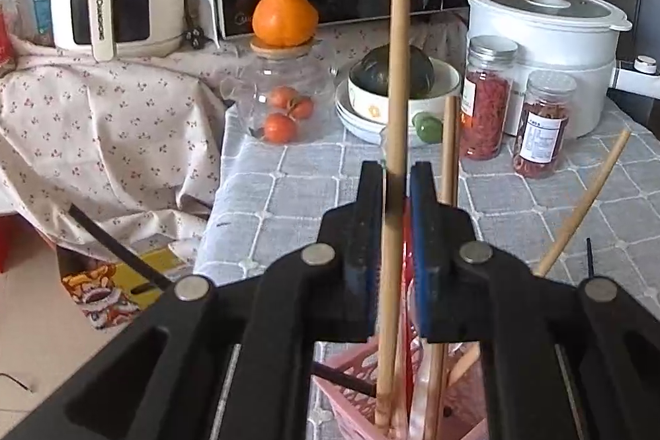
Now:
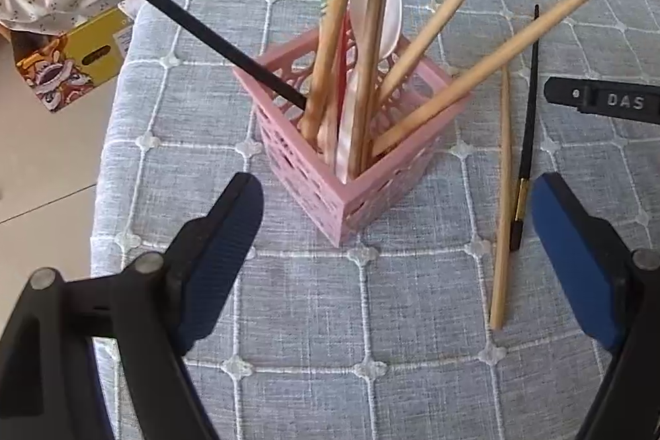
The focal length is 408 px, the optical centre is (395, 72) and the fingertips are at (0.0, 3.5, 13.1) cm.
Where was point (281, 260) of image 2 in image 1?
out of view
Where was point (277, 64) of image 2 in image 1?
[348, 365]
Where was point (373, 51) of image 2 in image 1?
[440, 352]
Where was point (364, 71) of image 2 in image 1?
[432, 368]
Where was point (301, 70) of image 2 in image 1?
[370, 364]
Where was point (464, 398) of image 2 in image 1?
out of view
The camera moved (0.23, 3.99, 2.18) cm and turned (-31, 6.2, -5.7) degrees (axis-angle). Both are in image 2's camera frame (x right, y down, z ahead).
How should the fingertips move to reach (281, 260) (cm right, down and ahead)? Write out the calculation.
Same point in image 1: out of view, so can't triangulate
Depth by eye ≈ 20.7 cm
Right of the camera ≈ -6.5 cm
Down from the camera ≈ 10.6 cm
Offset = (right, down, depth) - fingertips = (-6.5, 10.6, 20.7) - (0.0, 3.5, 13.1) = (-6.5, 7.1, 7.6) cm
Would closing now pinch that exact spot? no
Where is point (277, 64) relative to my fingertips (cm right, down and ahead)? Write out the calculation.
Same point in image 1: (348, 365)
Lens distortion: too large to triangulate
Depth by eye ≈ 17.8 cm
Right of the camera ≈ -5.3 cm
Down from the camera ≈ -0.4 cm
Offset = (right, down, depth) - fingertips = (-5.3, -0.4, 17.8) - (0.0, 3.5, 13.1) = (-5.3, -3.9, 4.7) cm
Would closing now pinch that exact spot? no
